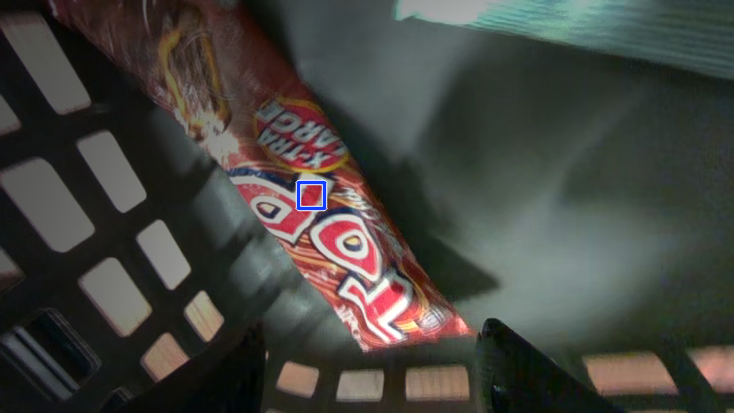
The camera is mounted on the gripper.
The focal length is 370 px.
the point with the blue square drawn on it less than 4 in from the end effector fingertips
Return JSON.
{"value": true}

